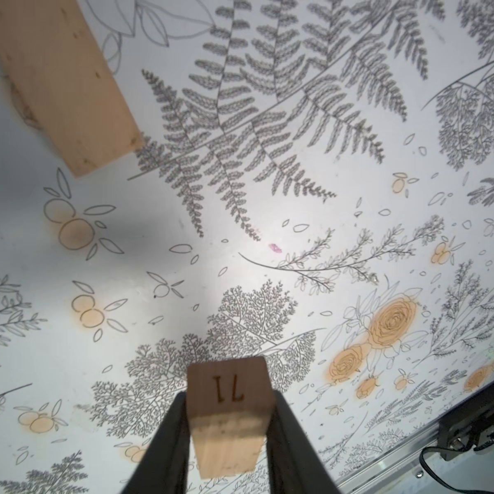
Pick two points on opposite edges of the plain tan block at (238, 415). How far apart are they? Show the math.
Physical size ≈ 2.6 cm
Edge pixels: (189, 422), (272, 411)
Apparent size = sqrt((272 - 189)^2 + (422 - 411)^2) = 84 px
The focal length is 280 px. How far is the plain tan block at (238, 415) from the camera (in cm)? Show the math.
Distance from the camera = focal length * physical size / apparent size = 280 * 2.6 / 84 = 8.7 cm
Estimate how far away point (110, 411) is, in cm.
14.3
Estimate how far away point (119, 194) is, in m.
0.105
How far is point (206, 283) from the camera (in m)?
0.131
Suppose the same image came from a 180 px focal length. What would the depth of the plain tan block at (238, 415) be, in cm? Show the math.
Distance from the camera = focal length * physical size / apparent size = 180 * 2.6 / 84 = 5.6 cm
